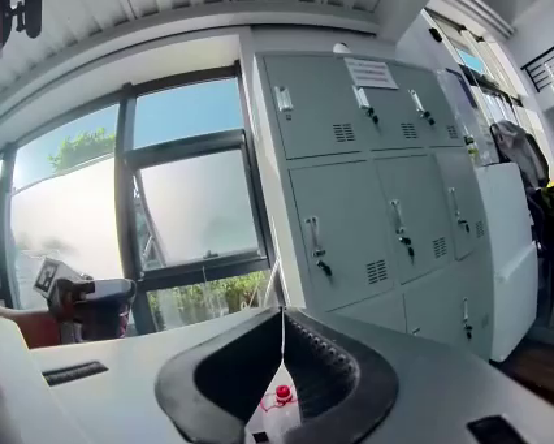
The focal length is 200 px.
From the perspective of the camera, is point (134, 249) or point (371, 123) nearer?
point (371, 123)

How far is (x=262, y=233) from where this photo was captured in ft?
4.035

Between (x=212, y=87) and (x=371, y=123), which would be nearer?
(x=371, y=123)

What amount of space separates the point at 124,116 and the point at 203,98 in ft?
2.020

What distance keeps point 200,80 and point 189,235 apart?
1190 mm

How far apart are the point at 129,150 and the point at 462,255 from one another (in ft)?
6.420

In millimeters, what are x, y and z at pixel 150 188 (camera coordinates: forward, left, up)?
(1195, 856, 217)

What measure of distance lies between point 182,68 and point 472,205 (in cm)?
203.7

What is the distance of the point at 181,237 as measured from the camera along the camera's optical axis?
3.946 feet

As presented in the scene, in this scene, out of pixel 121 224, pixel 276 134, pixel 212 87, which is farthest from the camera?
pixel 212 87

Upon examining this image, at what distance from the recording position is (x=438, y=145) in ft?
2.041

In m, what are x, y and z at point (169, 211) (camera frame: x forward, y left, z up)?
(1.204, 0.701, 0.061)

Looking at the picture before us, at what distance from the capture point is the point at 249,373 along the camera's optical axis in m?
0.083

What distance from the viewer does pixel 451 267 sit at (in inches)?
22.76

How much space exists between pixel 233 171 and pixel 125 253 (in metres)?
0.878

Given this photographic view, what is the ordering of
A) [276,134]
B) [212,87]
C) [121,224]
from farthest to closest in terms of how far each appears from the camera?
1. [212,87]
2. [121,224]
3. [276,134]

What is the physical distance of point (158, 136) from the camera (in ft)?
4.024

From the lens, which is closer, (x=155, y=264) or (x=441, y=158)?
(x=441, y=158)

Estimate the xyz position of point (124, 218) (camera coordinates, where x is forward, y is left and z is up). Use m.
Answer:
(1.111, 0.993, 0.013)

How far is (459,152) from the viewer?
636mm

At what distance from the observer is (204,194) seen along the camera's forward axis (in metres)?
1.240

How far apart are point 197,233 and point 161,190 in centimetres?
37.8

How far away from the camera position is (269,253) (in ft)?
3.991
